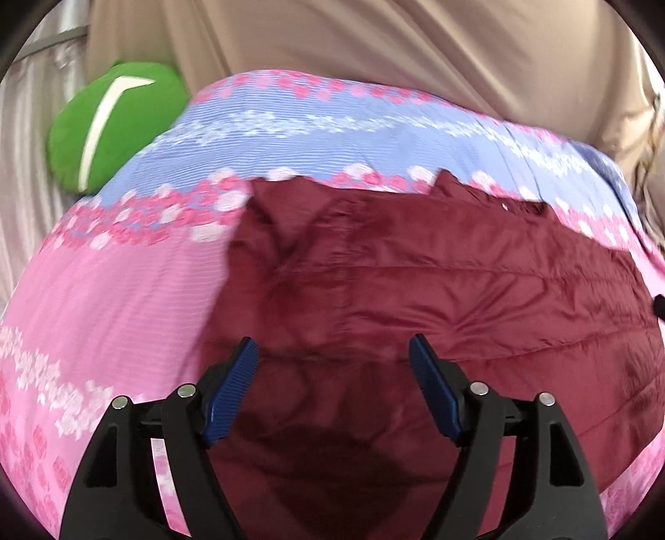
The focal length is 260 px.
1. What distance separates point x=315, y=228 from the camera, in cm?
15.4 cm.
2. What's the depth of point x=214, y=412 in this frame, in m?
0.063 m.
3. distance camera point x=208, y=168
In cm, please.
31.4 cm.
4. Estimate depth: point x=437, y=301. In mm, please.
128 mm.
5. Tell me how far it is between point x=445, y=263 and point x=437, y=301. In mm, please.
22 mm.
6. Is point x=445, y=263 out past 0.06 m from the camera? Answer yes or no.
Yes.
